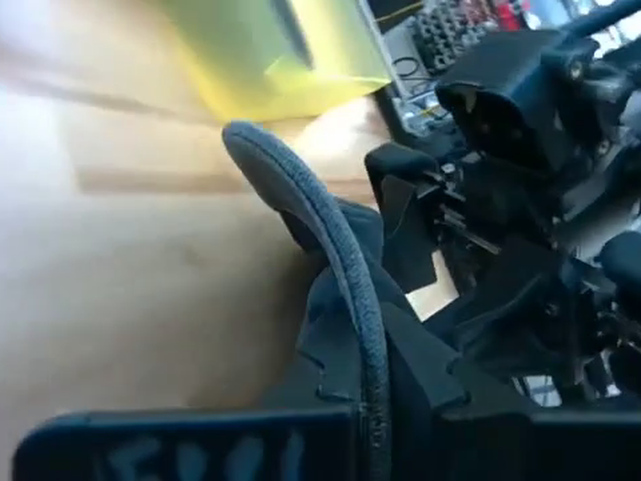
Tell me the distance from the camera to pixel <174, 203>. (in centimetres)

19.7 cm

Please identify which of pixel <474, 187> and pixel <494, 58> is nearest the camera.

pixel <494, 58>

Is pixel <493, 237> less than 30 cm away from where the picture was taken? Return a boolean.

true

Estimate depth: pixel <261, 275>. (in centimetres)

22.8 cm

Pixel <505, 430> or pixel <406, 158>, farther from camera?

pixel <406, 158>

